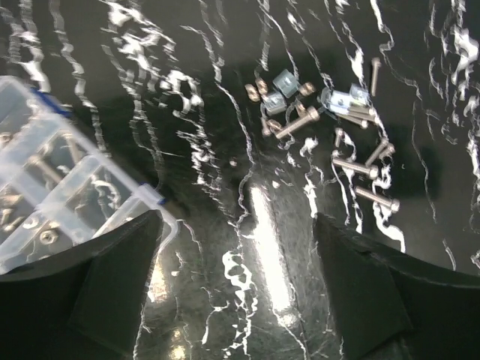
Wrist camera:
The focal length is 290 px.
**Question:** How far is the long screw near (370, 172) from where the fingertips are? Answer in inches.
**Answer:** Approx. 8.1 inches.

